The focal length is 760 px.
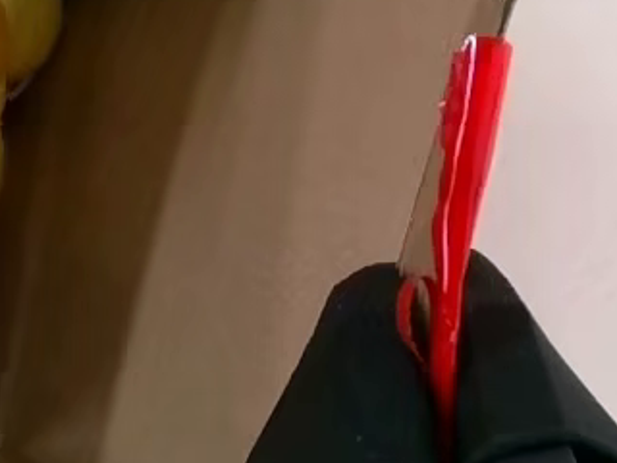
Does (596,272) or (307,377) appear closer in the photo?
(307,377)

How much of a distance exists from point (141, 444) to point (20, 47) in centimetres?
9.8

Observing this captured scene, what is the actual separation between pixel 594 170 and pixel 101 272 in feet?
0.46

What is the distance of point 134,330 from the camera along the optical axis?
0.17m

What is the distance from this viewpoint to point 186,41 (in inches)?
7.24

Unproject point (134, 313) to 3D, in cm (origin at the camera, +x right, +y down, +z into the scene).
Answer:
(-3.9, 1.8, 17.4)

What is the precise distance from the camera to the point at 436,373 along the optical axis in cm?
6.7

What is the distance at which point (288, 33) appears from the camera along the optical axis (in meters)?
0.17

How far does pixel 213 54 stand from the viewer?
0.18m

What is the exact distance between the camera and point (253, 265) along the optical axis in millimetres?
159

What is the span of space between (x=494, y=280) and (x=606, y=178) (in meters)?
0.16

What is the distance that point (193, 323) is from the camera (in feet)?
0.54

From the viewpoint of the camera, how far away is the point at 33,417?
0.18 meters

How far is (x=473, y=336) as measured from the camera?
6.8cm

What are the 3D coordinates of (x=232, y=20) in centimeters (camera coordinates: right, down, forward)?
(-1.8, -5.0, 17.8)

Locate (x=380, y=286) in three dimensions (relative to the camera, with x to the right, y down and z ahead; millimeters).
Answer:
(7, 5, 76)

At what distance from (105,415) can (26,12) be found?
9.7 centimetres

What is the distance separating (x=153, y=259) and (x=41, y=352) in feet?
0.12

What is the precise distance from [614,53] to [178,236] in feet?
0.46
